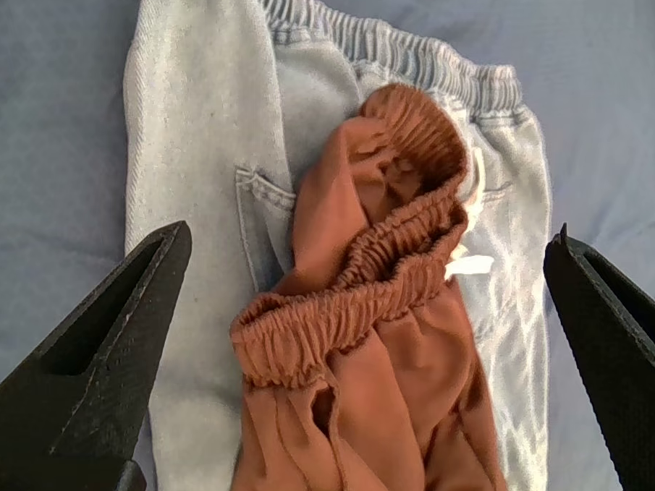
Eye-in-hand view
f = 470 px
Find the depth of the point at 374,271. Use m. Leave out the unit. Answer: 0.25
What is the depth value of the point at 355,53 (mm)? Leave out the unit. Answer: 293
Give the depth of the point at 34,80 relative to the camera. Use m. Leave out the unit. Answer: 0.22
